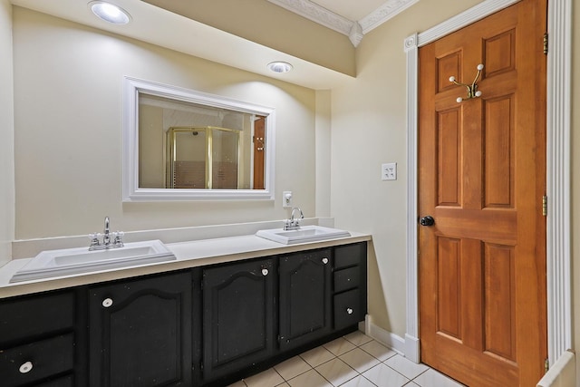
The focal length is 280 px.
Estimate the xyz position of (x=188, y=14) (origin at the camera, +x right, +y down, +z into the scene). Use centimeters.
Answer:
(-57, -100, 156)

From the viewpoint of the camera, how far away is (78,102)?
1601 millimetres

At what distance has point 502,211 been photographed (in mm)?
1461

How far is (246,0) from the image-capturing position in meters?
1.76

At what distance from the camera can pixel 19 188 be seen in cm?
146

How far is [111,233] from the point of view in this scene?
1637mm

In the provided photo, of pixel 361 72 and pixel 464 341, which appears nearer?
pixel 464 341

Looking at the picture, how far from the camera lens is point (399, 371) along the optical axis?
177 centimetres

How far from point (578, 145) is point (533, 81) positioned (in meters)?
0.37

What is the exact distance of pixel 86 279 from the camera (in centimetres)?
119

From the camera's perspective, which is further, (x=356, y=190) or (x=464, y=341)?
(x=356, y=190)

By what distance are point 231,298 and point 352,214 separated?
4.05ft

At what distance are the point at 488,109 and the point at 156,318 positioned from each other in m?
2.05

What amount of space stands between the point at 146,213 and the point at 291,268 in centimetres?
101

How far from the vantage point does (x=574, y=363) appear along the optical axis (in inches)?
46.2

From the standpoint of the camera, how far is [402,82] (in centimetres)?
194

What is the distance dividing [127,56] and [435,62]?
1.93 meters

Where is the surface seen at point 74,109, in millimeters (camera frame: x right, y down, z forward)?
(-1230, -482, 1592)

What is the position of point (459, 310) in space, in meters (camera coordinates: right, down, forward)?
(1.01, 0.70, 1.66)

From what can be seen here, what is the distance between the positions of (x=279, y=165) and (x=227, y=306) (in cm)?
122

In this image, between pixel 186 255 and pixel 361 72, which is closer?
pixel 186 255
